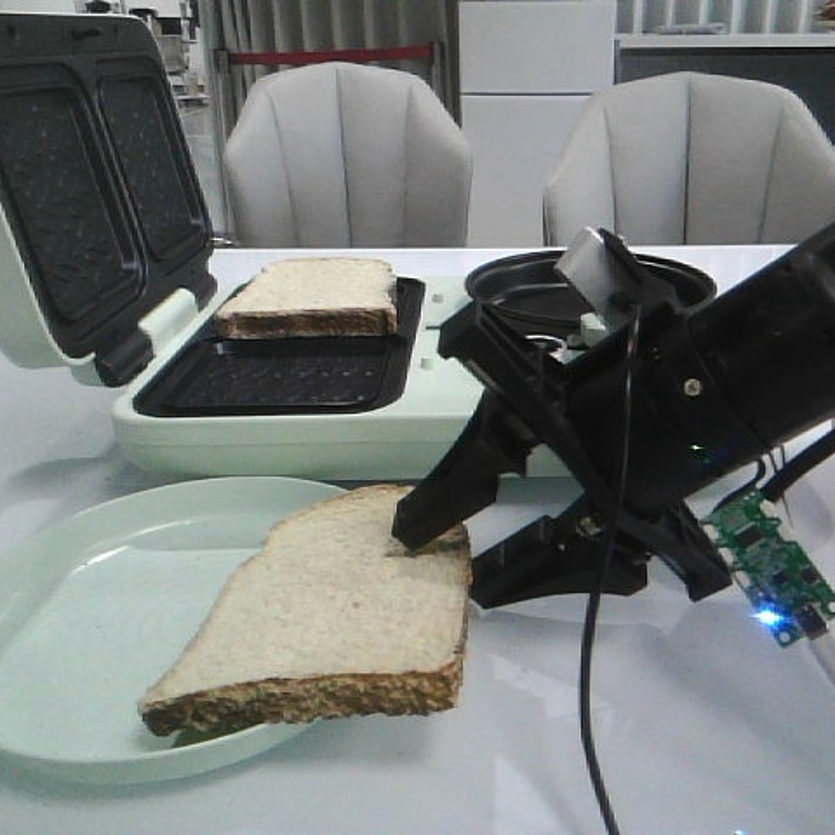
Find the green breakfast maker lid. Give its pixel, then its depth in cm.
(77, 185), 46.6 cm
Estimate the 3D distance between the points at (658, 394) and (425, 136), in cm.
159.1
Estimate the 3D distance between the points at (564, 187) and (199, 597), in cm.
107.4
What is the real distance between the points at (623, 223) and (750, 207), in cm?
20.3
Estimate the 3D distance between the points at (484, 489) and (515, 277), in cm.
32.6
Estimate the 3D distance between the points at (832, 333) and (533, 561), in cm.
14.9
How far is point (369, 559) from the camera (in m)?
0.35
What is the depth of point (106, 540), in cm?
41.0
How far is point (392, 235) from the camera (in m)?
1.82
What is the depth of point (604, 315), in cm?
36.8
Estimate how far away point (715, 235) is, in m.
1.40
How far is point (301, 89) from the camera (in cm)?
177.1
